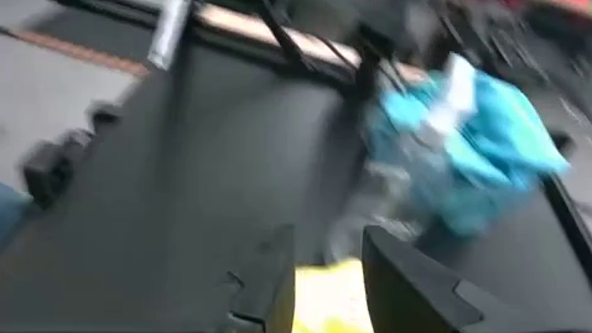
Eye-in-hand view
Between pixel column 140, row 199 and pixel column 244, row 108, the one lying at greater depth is pixel column 244, row 108.
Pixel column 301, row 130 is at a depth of twenty-six inches.
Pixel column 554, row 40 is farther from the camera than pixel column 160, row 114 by one hundred sixteen inches.
